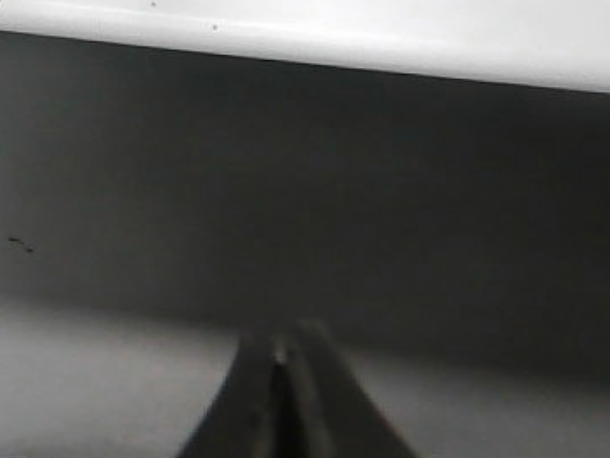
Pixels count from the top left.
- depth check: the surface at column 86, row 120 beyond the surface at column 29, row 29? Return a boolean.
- True
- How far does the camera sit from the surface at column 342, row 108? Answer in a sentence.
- The depth of the surface at column 342, row 108 is 1177mm.
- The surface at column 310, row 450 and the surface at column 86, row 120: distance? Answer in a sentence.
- The Euclidean distance from the surface at column 310, row 450 to the surface at column 86, row 120 measures 1172mm.
